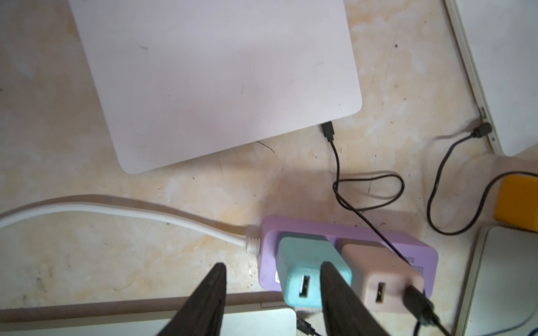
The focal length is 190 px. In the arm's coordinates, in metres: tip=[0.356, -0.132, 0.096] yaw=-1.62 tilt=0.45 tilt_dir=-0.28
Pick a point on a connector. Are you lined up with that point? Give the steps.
Connector: pixel (480, 131)
Spot straight below the gripper: (262, 228)
Offset right in the picture ≈ 0.214 m
Offset up in the picture ≈ 0.078 m
Picture right, in the arm's axes = (cos(yaw), sin(yaw)) = (cos(-1.62), sin(-1.62)) = (-0.049, -0.999)
Picture up, in the arm's axes = (-sin(yaw), cos(yaw)) = (0.999, -0.049)
Move = offset right · picture right + offset up · picture up = 0.214 · (-0.049, -0.999) + 0.078 · (0.999, -0.049) = (0.067, -0.218) m
New position = tip + move = (0.356, -0.132) + (0.067, -0.218) = (0.423, -0.350) m
Distance to move = √(0.067² + (-0.218)²) = 0.228 m
Lined up (within 0.02 m)? 0.228 ≥ 0.02, so no
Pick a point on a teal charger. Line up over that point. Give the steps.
Teal charger: pixel (303, 252)
Spot straight below the gripper: (262, 228)
Offset right in the picture ≈ 0.024 m
Offset up in the picture ≈ -0.003 m
Picture right, in the arm's axes = (cos(yaw), sin(yaw)) = (cos(-1.62), sin(-1.62)) = (-0.049, -0.999)
Picture up, in the arm's axes = (-sin(yaw), cos(yaw)) = (0.999, -0.049)
Move = offset right · picture right + offset up · picture up = 0.024 · (-0.049, -0.999) + (-0.003) · (0.999, -0.049) = (-0.004, -0.024) m
New position = tip + move = (0.356, -0.132) + (-0.004, -0.024) = (0.352, -0.156) m
Distance to move = √((-0.004)² + (-0.024)²) = 0.024 m
Lined up to begin with (within 0.02 m)? 0.024 ≥ 0.02, so no
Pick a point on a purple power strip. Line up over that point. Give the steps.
Purple power strip: pixel (419, 253)
Spot straight below the gripper: (262, 228)
Offset right in the picture ≈ 0.134 m
Offset up in the picture ≈ -0.024 m
Picture right, in the arm's axes = (cos(yaw), sin(yaw)) = (cos(-1.62), sin(-1.62)) = (-0.049, -0.999)
Picture up, in the arm's axes = (-sin(yaw), cos(yaw)) = (0.999, -0.049)
Move = offset right · picture right + offset up · picture up = 0.134 · (-0.049, -0.999) + (-0.024) · (0.999, -0.049) = (-0.031, -0.133) m
New position = tip + move = (0.356, -0.132) + (-0.031, -0.133) = (0.325, -0.265) m
Distance to move = √((-0.031)² + (-0.133)²) = 0.137 m
Lined up to begin with (within 0.02 m)? 0.137 ≥ 0.02, so no
